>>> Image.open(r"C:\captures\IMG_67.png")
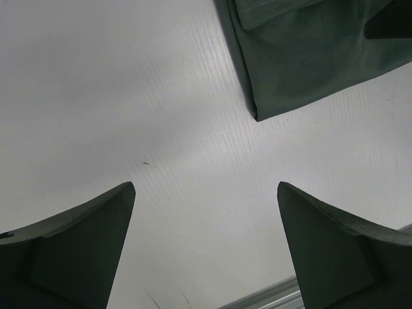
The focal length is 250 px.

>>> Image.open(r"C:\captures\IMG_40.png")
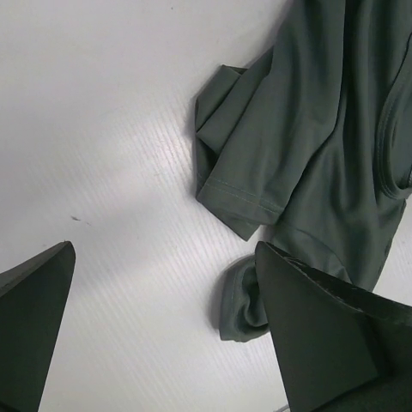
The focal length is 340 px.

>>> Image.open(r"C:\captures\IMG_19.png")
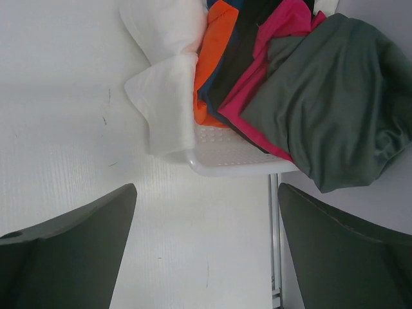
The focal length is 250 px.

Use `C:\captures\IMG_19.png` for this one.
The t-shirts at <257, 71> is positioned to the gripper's right.
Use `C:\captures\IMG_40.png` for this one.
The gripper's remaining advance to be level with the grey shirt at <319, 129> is 13.3 centimetres.
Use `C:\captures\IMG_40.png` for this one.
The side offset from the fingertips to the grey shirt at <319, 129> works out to 12.0 centimetres right.
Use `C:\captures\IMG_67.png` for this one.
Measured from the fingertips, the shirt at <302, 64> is 18.4 centimetres away.
